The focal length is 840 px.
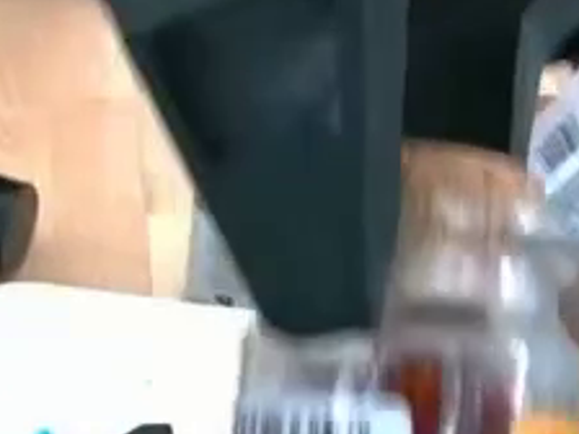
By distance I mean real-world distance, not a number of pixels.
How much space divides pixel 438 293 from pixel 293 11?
1.19 inches

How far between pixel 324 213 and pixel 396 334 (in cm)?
1.4

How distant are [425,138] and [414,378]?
5.9cm

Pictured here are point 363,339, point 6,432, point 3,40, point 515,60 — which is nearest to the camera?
point 363,339

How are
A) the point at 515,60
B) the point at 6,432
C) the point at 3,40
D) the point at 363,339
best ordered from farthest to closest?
the point at 3,40 → the point at 6,432 → the point at 515,60 → the point at 363,339

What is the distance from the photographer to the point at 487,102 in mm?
127

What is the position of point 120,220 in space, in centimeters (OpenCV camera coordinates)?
(-8.9, 0.3, 43.8)

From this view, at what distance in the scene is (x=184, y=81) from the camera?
0.087 metres

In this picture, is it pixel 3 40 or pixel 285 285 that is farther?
pixel 3 40

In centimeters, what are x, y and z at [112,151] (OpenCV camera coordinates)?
(-9.9, -3.5, 47.0)

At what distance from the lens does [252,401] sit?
8.3cm

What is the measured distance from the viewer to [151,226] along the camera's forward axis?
440 mm

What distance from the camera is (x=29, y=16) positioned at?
53.2cm

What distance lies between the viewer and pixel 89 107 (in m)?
0.490

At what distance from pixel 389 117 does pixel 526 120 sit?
0.054 metres

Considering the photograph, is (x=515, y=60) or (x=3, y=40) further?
(x=3, y=40)

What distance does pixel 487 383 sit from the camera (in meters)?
0.078

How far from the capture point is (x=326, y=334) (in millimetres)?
80

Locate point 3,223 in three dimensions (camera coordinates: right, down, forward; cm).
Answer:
(-12.9, 0.4, 37.7)

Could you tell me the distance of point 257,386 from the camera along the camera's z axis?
83mm

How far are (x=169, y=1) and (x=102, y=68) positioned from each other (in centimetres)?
44.2

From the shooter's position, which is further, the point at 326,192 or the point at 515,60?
the point at 515,60

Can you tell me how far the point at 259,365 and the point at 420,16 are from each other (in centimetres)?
7.6
